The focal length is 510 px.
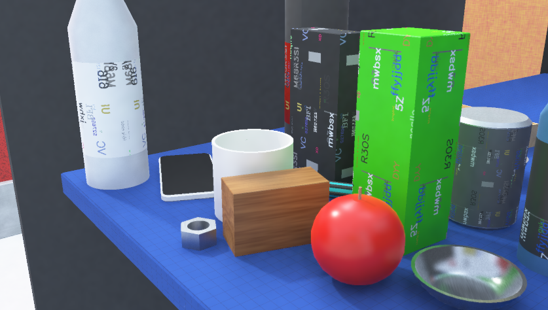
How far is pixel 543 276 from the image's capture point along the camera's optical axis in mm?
428

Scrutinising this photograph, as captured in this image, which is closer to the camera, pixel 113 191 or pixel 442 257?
pixel 442 257

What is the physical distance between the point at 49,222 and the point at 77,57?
19.47 inches

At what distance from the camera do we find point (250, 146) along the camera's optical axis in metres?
0.57

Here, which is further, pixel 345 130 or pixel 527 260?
pixel 345 130

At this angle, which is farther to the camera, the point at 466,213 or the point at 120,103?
the point at 120,103

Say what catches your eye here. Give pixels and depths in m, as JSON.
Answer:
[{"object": "nut", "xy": [198, 237], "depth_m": 0.464}, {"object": "block", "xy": [272, 208], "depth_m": 0.455}, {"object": "can", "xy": [489, 167], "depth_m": 0.484}, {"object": "phone", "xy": [186, 177], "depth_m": 0.624}]

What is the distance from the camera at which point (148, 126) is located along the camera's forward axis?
3.370 ft

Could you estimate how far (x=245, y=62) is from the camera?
3.711 ft

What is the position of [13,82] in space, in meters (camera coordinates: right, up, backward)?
(-0.436, 0.121, -0.857)

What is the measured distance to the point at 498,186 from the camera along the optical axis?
0.49m

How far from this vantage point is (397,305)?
1.277 feet

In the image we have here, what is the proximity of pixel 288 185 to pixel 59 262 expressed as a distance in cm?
70.1

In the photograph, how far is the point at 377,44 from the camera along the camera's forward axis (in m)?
0.44

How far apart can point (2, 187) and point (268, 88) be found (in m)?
1.60

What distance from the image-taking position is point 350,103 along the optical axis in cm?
58.2

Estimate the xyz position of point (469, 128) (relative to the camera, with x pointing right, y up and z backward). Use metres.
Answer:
(0.185, 0.025, -0.485)

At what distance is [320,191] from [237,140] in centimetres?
13.6
